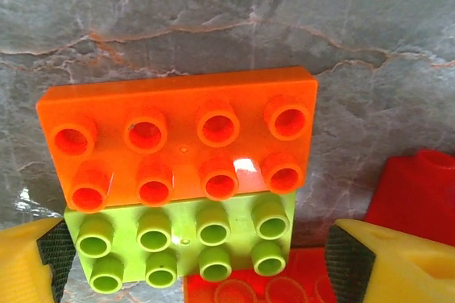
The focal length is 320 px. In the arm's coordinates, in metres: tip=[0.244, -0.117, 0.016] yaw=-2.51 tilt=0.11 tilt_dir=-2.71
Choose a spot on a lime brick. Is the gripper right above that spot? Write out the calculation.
Lime brick: pixel (184, 245)
Where the gripper would land: (199, 233)
Offset right in the picture ≈ -0.005 m
Offset up in the picture ≈ -0.003 m
Picture right, in the arm's axes = (cos(yaw), sin(yaw)) = (cos(-2.51), sin(-2.51)) = (-0.807, -0.590)
Picture up, in the arm's axes = (-sin(yaw), cos(yaw)) = (0.590, -0.807)
Move = offset right * picture right + offset up * picture up = -0.005 * (-0.807, -0.590) + (-0.003) * (0.590, -0.807) = (0.002, 0.005) m
Goal = tip + move = (0.244, -0.117) + (0.002, 0.005) = (0.246, -0.112) m
Distance to move = sqrt(0.002^2 + 0.005^2) = 0.005 m
Lined up (within 0.02 m)? 0.005 < 0.02, so yes
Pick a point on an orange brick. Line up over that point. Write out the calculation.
Orange brick: pixel (184, 143)
Where the gripper would land: (199, 233)
Offset right in the picture ≈ -0.003 m
Offset up in the picture ≈ 0.033 m
Picture right, in the arm's axes = (cos(yaw), sin(yaw)) = (cos(-2.51), sin(-2.51)) = (-0.807, -0.590)
Picture up, in the arm's axes = (-sin(yaw), cos(yaw)) = (0.590, -0.807)
Move = offset right * picture right + offset up * picture up = -0.003 * (-0.807, -0.590) + 0.033 * (0.590, -0.807) = (0.022, -0.025) m
Goal = tip + move = (0.244, -0.117) + (0.022, -0.025) = (0.266, -0.142) m
Distance to move = sqrt(0.022^2 + (-0.025)^2) = 0.033 m
Lined up before moving (within 0.02 m)? 0.033 >= 0.02, so no
